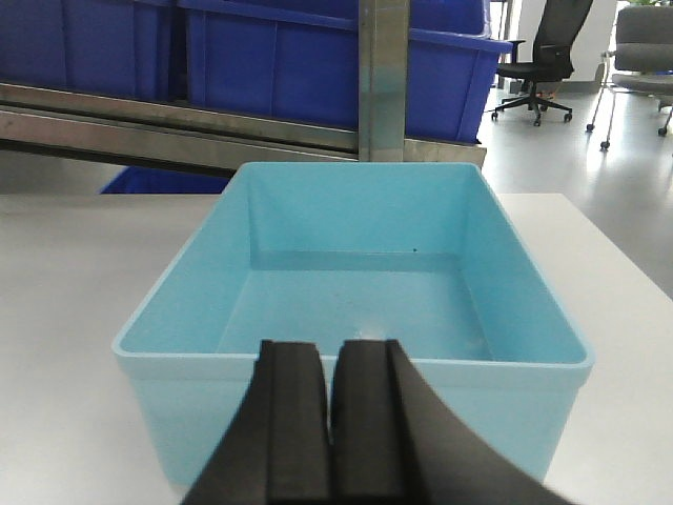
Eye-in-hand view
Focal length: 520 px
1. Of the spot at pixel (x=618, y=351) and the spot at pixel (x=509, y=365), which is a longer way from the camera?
spot at pixel (x=618, y=351)
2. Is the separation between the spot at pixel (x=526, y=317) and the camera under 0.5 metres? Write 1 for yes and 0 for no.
1
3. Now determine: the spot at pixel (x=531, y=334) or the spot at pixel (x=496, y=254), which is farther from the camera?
spot at pixel (x=496, y=254)
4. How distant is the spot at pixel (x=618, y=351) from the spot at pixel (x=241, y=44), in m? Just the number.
0.597
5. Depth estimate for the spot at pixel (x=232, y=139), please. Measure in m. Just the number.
0.736
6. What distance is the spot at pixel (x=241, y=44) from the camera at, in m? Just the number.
0.733
